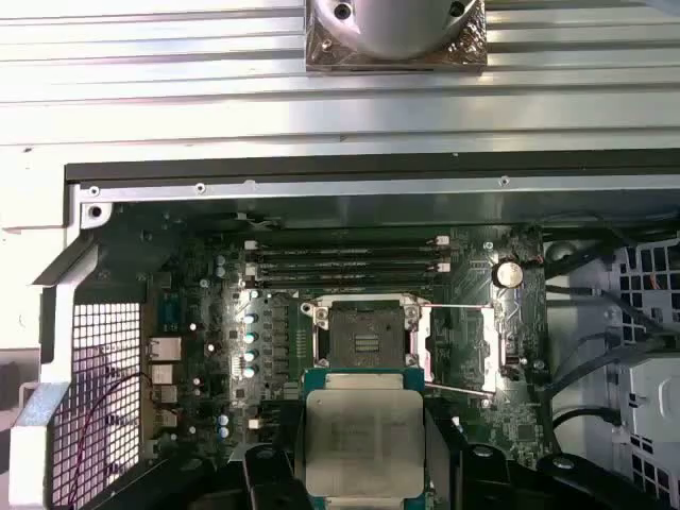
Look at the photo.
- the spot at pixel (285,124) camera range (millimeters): 371
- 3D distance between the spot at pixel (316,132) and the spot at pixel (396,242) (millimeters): 123
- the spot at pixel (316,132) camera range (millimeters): 370
